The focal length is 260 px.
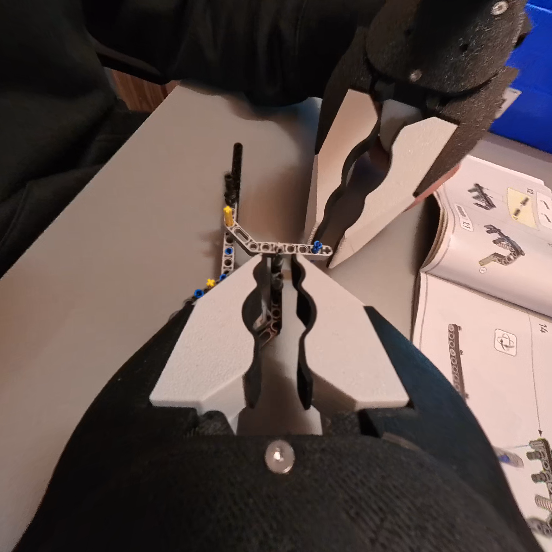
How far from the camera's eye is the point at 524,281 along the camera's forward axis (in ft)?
0.597

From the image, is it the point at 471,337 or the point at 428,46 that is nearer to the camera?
the point at 428,46

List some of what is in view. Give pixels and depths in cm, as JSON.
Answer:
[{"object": "blue bin", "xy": [551, 73], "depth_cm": 25.1}, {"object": "light grey bent beam", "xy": [271, 247], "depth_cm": 16.3}, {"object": "open instruction booklet", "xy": [501, 336], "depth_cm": 18.4}, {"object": "long black beam", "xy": [237, 162], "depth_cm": 21.4}]

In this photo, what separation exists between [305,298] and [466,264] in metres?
0.156

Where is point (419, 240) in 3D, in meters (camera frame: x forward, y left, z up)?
(0.222, -0.124, 0.030)

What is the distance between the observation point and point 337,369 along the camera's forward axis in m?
0.071

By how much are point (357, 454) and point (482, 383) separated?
0.175 meters

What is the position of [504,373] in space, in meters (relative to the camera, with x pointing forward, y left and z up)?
(0.173, -0.157, -0.068)

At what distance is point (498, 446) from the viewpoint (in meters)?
0.153

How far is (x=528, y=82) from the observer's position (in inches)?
10.37

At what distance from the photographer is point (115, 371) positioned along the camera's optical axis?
150 mm

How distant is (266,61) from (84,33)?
14.9 cm

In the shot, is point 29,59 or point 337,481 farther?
point 29,59

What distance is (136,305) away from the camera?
169 millimetres

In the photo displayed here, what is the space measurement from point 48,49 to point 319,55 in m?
0.204

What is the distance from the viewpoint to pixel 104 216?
19.7cm

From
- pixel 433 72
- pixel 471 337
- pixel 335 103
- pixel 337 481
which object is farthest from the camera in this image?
pixel 471 337

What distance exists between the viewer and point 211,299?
0.097 metres
